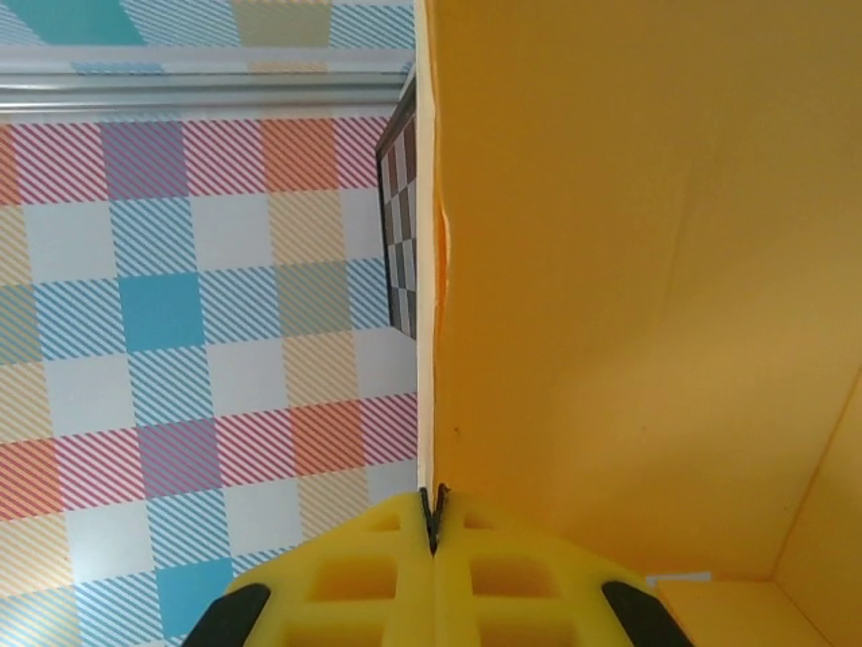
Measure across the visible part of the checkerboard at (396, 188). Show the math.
Physical size ≈ 19.4 cm
Edges: (396, 111), (396, 328)
Size in pixels = 328 − 111 = 217 px
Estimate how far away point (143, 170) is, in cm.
60.0
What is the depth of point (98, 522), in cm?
61.0
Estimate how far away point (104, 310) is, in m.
0.599
